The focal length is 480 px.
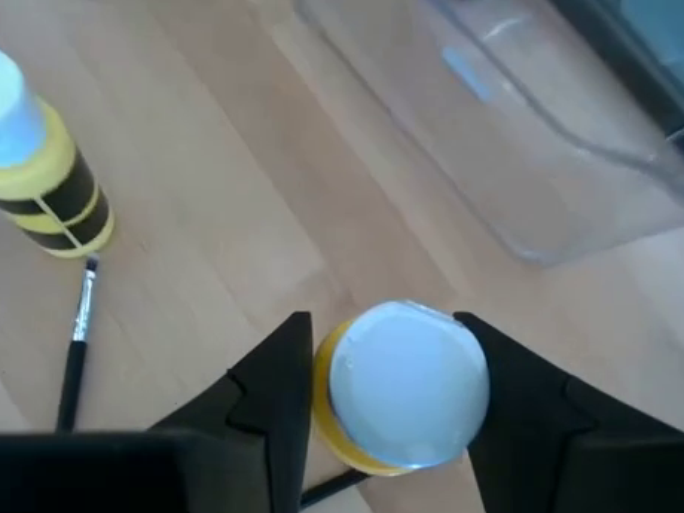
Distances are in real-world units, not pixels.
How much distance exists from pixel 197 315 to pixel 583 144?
0.809 ft

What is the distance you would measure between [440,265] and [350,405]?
7.07 inches

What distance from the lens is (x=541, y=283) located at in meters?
0.26

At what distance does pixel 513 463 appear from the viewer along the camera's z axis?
0.243 feet

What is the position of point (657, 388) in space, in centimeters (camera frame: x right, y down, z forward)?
(16.6, 6.9, 25.3)

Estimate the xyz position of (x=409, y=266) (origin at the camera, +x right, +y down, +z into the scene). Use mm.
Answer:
(34, 5, 244)

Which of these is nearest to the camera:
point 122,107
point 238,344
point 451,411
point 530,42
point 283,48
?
point 451,411

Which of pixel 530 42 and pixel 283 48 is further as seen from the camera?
pixel 530 42

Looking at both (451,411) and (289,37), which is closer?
(451,411)

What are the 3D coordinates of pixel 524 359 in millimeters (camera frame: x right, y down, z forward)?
(31, 17, 81)

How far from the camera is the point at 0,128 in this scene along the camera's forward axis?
0.13 m

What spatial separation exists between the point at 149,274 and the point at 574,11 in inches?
12.50

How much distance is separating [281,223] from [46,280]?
0.10 meters

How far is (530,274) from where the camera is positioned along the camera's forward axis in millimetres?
258

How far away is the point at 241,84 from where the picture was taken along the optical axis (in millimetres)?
256

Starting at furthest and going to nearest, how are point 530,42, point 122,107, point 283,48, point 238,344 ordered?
point 530,42
point 283,48
point 122,107
point 238,344

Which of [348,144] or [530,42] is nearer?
[348,144]

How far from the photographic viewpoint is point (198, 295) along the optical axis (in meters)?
0.22

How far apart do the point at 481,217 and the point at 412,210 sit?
1.55 inches

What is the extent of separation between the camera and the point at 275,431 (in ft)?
0.21

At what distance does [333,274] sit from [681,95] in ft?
0.86

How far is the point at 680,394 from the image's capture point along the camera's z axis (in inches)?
10.01

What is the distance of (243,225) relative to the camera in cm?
23.2
